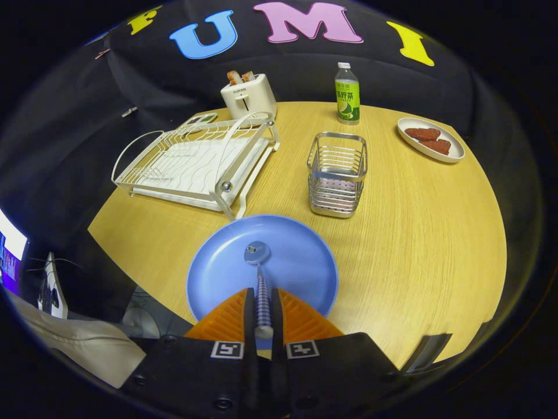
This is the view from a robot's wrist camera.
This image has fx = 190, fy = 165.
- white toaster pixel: (x=248, y=96)
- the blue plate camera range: 23 centimetres
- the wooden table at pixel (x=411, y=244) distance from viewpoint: 22 centimetres
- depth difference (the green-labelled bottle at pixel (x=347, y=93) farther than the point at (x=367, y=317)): 19 centimetres
